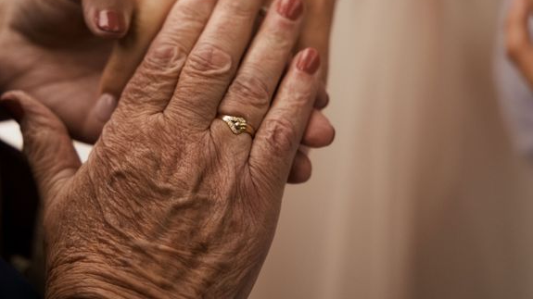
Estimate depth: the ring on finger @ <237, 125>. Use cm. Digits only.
45.9
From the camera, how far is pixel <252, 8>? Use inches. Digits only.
19.3
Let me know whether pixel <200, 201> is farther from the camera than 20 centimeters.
Yes
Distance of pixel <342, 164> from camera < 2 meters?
Yes
